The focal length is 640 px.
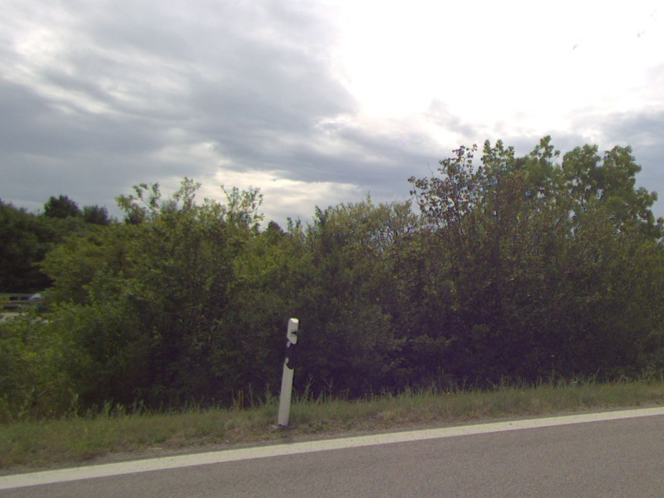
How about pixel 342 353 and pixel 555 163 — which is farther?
pixel 555 163

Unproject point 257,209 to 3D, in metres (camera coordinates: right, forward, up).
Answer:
(-1.72, 15.45, 0.90)

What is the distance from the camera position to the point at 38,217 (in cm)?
6588

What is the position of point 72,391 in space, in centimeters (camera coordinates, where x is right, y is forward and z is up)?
(-441, 1154, -237)

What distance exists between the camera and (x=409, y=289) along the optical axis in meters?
13.3

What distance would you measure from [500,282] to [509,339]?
1.25m

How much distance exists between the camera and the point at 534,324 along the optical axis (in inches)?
507

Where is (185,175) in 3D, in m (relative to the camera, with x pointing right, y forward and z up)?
(-3.18, 14.68, 1.54)

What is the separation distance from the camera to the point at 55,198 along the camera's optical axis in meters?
77.7

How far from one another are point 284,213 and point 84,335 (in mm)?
14144

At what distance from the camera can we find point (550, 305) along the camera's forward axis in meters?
13.0

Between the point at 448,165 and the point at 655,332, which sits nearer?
the point at 448,165

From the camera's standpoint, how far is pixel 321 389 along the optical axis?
12213 mm

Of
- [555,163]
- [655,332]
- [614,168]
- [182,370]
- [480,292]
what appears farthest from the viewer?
[555,163]

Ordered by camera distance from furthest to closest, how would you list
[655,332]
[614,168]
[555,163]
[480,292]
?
[555,163]
[614,168]
[655,332]
[480,292]

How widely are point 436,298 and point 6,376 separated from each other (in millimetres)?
8768

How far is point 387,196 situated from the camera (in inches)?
724

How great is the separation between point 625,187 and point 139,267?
56.9 feet

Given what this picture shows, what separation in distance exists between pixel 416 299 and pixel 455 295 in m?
0.88

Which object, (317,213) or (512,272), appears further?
(317,213)

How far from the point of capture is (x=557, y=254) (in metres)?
15.7

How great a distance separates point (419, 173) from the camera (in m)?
13.9

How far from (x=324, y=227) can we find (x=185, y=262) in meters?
5.10
